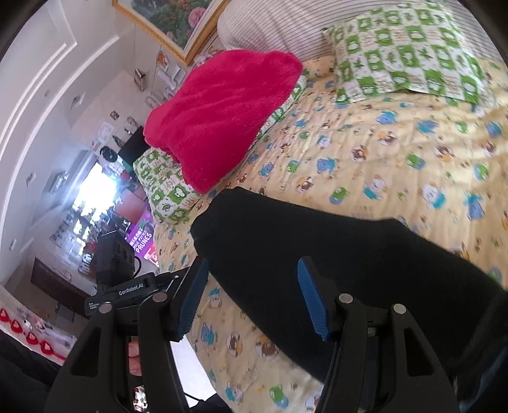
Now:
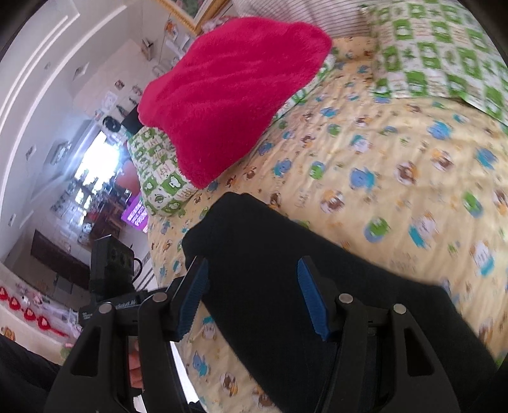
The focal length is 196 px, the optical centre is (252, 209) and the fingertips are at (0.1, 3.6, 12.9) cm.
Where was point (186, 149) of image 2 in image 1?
[189, 161]
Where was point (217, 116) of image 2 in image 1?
[213, 134]
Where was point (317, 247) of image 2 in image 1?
[298, 218]
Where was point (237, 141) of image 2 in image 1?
[230, 153]
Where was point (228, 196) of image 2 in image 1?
[225, 191]
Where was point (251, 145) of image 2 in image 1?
[241, 157]
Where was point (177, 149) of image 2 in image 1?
[182, 162]
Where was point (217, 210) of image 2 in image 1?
[217, 201]
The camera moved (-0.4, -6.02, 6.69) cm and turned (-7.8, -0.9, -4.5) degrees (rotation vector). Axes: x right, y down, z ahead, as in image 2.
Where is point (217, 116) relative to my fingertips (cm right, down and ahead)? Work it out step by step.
Match in image 1: (213, 134)
Lens distortion: too large to triangulate
Depth: about 28.4 cm
Right of the camera: about -5.6 cm
Down from the camera: about -14.7 cm
From the fingertips = (right, down, depth) - fingertips = (-5.6, -14.7, 28.4) - (0.1, 3.6, 12.9) = (-5.7, -18.3, 15.5) cm
Between the fingers? no
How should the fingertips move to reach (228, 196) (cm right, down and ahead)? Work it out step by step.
Match in image 1: (225, 191)
Lens distortion: small
With the camera's turn undone = (225, 191) rotated by (7.8, 0.9, 4.5) degrees = (230, 162)
Disparity in y = 162 - 196 = -34 px
Pixels from centre = 162 - 209 = -47 px
Depth = (focal length * move down - pixels from centre * move ahead) / disparity = (196 * (-6.02) - (-47) * 6.69) / (-34) = (-1179.92 - (-314.43)) / (-34) = -865.49 / (-34) = 25.5 cm
Right of the camera = (x - centre x) * depth / focal length = (228 - 252) * 25.5 / 196 = -3.1 cm
Down from the camera = (y - centre y) * depth / focal length = (196 - 209) * 25.5 / 196 = -1.7 cm
From the fingertips = (right, down, depth) - fingertips = (-3.1, -1.7, 25.5) - (0.1, 3.6, 12.9) = (-3.2, -5.3, 12.6) cm
Between the fingers? no
